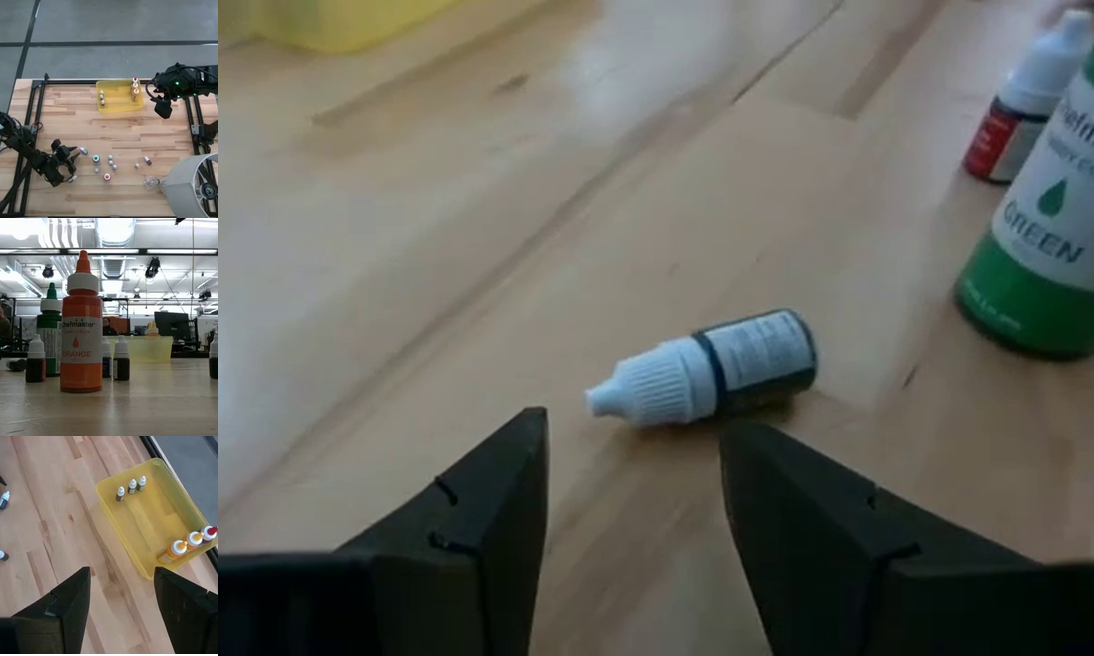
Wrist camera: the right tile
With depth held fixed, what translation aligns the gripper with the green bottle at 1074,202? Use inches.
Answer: Right 3.4 in / up 1.6 in.
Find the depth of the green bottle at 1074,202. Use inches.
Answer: ~4.6 in.
